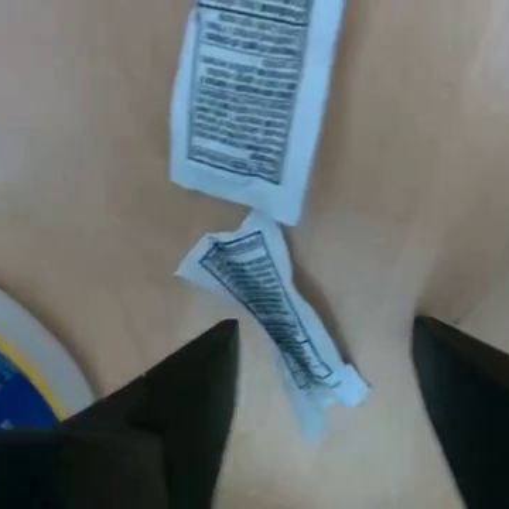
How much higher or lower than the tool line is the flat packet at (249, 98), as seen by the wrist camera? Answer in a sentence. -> It's 53 mm up.
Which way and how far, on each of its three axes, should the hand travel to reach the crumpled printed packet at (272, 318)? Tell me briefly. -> 13 mm to the left, 1 mm up and 5 mm forward.
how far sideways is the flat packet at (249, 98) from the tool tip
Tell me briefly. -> About 17 mm to the left, I think.
